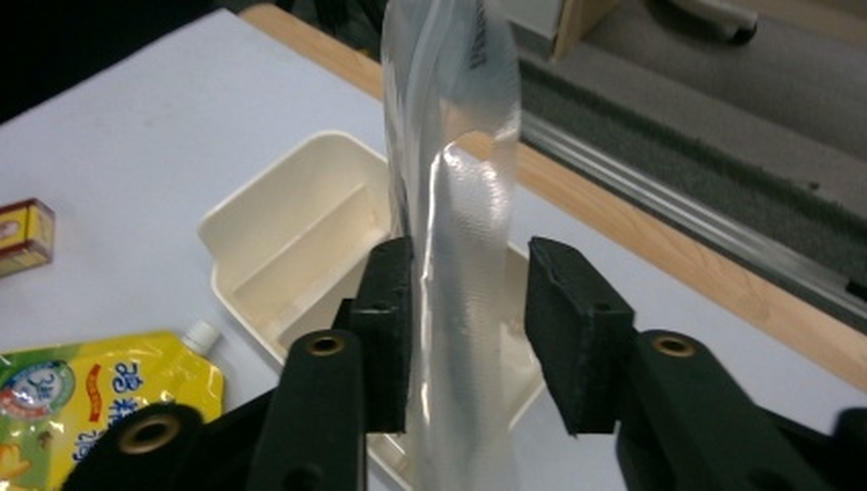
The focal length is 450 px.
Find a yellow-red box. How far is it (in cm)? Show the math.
Position in the image: (25, 215)
Edge pixels: (27, 201), (27, 269)
Span in pixels = 269 − 201 = 68 px
Physical span ≈ 6.1 cm
Distance = focal length × physical span ÷ span in pixels = 450 × 6.1 ÷ 68 = 40.4 cm
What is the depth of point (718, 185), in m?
1.15
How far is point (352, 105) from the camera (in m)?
0.47
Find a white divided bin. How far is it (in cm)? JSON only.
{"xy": [272, 260], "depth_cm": 30.6}
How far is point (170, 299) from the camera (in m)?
0.36
